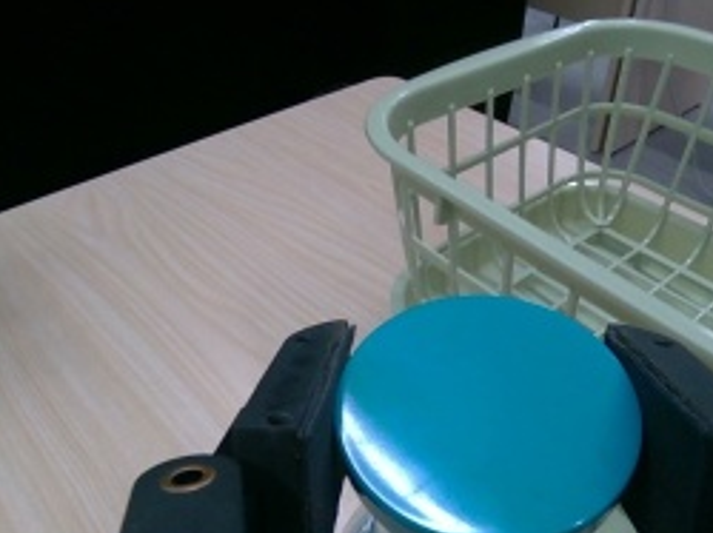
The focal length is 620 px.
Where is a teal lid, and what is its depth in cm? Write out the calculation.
Position in the image: (489, 420)
Opposite edges: (340, 424), (640, 424)
Span in pixels = 640 − 340 = 300 px
Actual span ≈ 3.7 cm
Depth = focal length × actual span / span in pixels = 620 × 3.7 / 300 = 7.6 cm
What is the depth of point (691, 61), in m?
0.350
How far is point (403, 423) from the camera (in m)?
0.076
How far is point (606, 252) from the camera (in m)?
0.406
